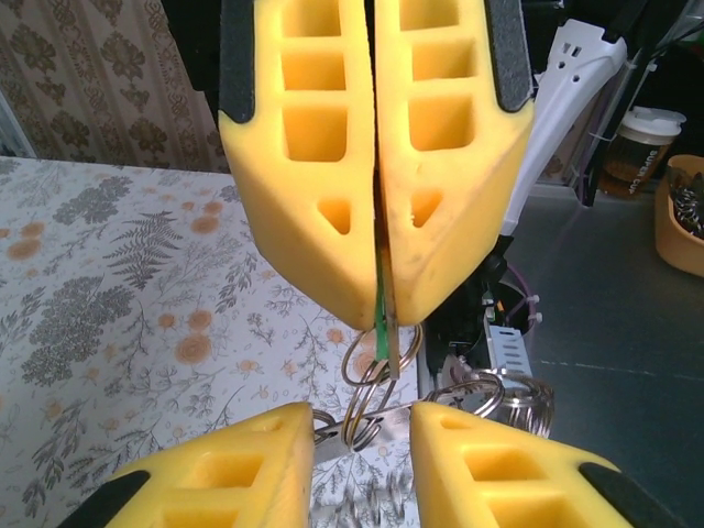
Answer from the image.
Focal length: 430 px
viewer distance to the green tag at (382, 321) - 72 mm
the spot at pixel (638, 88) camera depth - 626 mm
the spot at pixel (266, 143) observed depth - 69 mm
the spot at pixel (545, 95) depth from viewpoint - 381 mm
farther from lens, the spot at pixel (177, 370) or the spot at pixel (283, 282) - the spot at pixel (283, 282)
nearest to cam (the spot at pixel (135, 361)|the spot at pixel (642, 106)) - the spot at pixel (135, 361)
